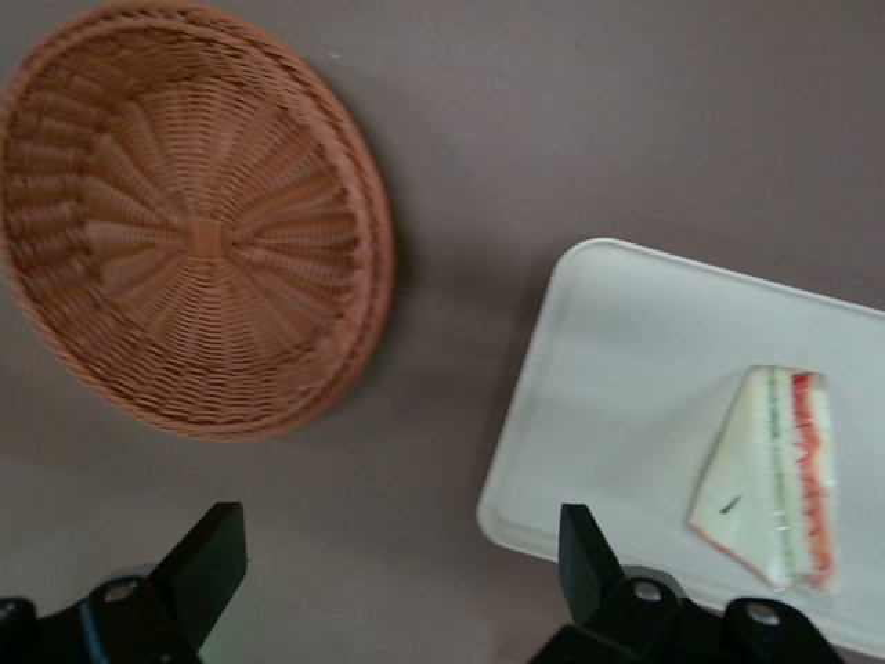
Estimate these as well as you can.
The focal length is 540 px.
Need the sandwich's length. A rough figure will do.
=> 0.15 m
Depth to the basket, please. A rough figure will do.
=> 0.39 m
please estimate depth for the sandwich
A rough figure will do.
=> 0.39 m
